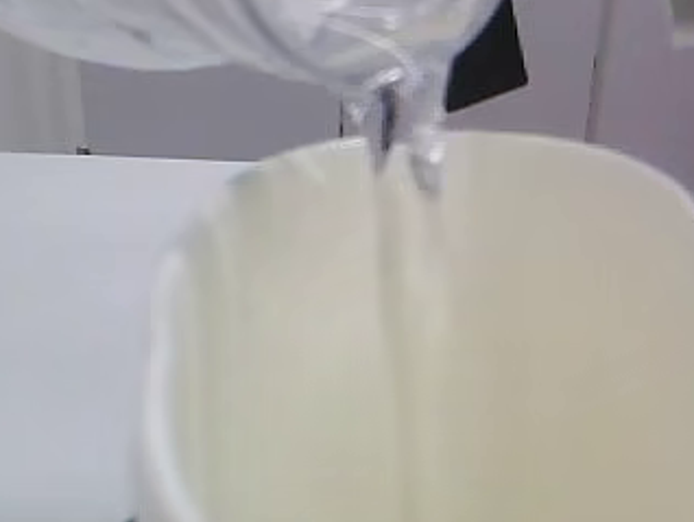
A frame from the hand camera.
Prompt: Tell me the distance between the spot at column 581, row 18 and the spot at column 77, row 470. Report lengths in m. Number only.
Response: 1.53

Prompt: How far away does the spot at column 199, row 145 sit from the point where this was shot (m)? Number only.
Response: 1.72

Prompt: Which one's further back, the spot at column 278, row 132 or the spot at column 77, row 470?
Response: spot at column 278, row 132

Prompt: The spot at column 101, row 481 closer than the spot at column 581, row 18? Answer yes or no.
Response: yes

